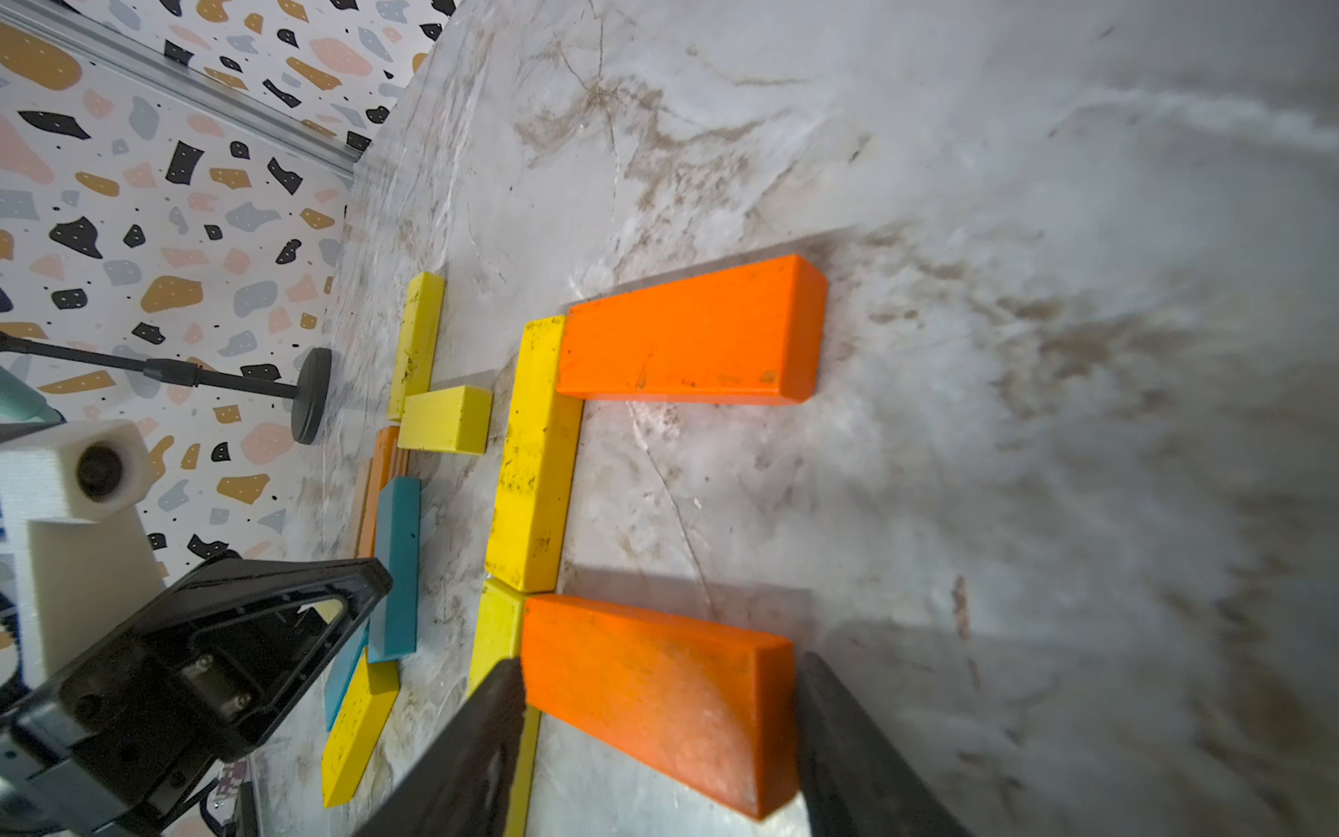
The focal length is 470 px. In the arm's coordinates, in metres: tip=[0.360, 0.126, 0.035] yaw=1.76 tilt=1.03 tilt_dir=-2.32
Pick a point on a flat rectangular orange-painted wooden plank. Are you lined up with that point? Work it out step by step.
Flat rectangular orange-painted wooden plank: at (652, 697)
Spot straight below the gripper: (686, 678)
Gap right in the picture ≈ -0.010 m
Gap up in the picture ≈ -0.005 m
Picture right, in the arm's axes = (cos(yaw), sin(yaw)) = (cos(1.76), sin(1.76)) = (-0.188, 0.982)
Picture up, in the arm's axes = (-sin(yaw), cos(yaw)) = (-0.982, -0.188)
Move = gap right × picture right + gap up × picture up = -0.010 × (-0.188, 0.982) + (-0.005) × (-0.982, -0.188) = (0.007, -0.009) m
New position = tip + move = (0.360, 0.126) + (0.007, -0.009) = (0.367, 0.117) m
Distance to move = √(0.007² + (-0.009)²) = 0.011 m
Lined up (within 0.02 m)? 0.011 < 0.02, so yes
